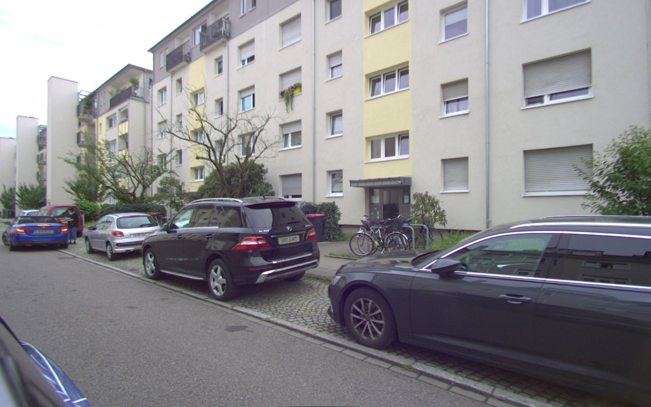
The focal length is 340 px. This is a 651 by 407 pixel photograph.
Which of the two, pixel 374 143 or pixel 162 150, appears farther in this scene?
pixel 162 150

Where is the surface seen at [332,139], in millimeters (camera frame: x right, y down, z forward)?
(549, -2928, 16158)

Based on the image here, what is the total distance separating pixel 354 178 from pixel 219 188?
6526 mm

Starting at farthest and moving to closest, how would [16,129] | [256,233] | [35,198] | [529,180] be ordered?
[16,129] > [35,198] > [529,180] > [256,233]

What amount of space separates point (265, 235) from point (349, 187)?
1003 centimetres

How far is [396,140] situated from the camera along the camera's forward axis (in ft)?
46.6

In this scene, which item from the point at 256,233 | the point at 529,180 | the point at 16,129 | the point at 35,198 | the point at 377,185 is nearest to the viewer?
the point at 256,233

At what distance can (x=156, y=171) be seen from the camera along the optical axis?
2599 cm

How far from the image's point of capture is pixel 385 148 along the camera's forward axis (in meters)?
14.7

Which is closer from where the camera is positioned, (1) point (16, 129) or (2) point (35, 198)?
(2) point (35, 198)

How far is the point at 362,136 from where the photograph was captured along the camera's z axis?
15.0 m

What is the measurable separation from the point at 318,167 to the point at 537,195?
934 cm

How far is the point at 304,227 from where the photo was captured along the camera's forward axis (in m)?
6.24

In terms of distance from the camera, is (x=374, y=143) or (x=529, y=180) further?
(x=374, y=143)

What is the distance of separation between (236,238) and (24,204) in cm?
5514

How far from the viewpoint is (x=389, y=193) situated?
16544 mm

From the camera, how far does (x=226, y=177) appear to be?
1651 cm

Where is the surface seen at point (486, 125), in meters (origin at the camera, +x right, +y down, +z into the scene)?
(5.68, -2.57, 11.60)

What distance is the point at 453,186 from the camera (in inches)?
493

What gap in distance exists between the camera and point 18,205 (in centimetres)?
5450

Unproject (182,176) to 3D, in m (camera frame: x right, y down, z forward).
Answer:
(-10.56, -1.91, 25.98)

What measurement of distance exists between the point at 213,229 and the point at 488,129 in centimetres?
980

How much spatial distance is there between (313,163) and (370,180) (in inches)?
161
